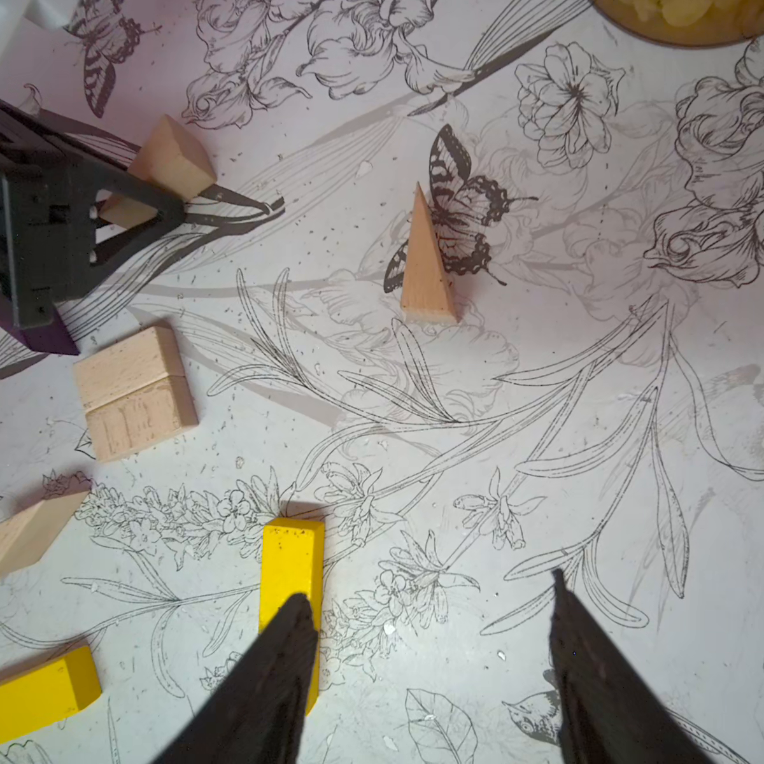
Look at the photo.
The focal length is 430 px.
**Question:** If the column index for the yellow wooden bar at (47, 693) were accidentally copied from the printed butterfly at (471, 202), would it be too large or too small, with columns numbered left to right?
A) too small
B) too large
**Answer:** B) too large

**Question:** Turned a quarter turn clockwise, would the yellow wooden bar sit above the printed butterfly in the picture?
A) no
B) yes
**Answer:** B) yes

